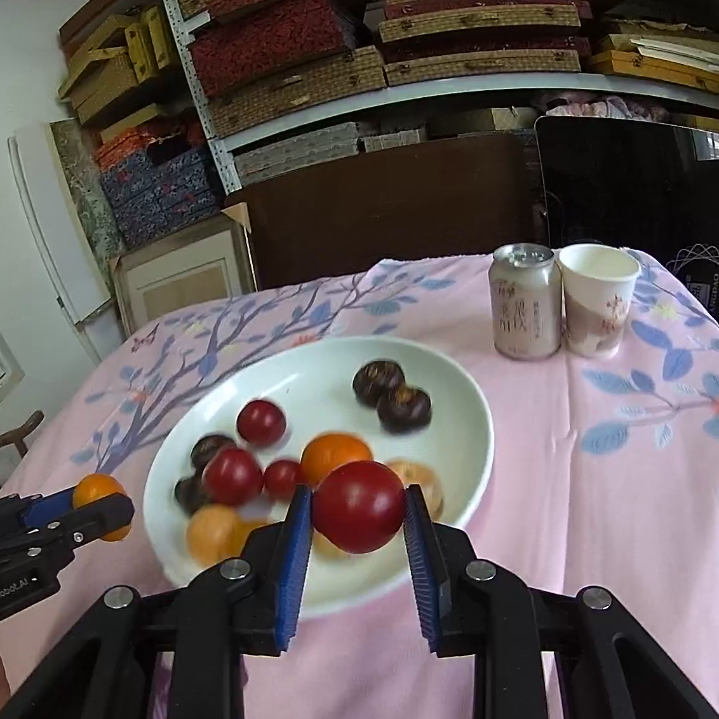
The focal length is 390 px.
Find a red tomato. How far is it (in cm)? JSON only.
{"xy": [358, 507], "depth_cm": 11.5}
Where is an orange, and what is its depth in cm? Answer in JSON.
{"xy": [330, 450], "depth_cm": 23.9}
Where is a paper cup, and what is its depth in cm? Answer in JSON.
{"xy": [609, 301], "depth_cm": 25.6}
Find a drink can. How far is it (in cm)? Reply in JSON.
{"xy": [524, 275], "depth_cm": 28.2}
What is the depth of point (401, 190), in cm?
97.2
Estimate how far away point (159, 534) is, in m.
0.23
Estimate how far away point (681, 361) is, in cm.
25.2
